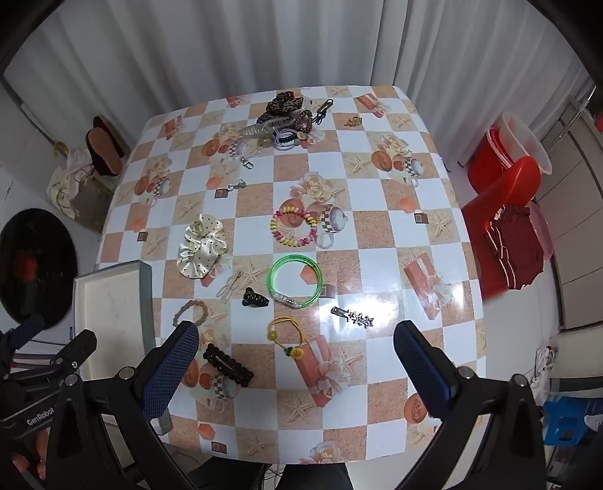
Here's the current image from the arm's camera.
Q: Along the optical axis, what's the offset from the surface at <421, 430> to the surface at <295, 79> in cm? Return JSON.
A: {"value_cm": 35.0}
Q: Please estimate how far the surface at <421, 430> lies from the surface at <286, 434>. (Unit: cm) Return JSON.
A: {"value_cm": 20.9}
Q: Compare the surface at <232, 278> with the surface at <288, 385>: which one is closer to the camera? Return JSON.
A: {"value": "surface at <288, 385>"}
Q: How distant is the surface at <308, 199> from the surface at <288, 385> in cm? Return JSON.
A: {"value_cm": 29.1}
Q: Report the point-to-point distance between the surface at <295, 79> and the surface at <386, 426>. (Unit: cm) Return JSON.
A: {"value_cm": 90.5}
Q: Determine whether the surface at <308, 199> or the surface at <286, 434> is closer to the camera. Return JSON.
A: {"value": "surface at <286, 434>"}
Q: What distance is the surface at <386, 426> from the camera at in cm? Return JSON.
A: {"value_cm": 25.5}
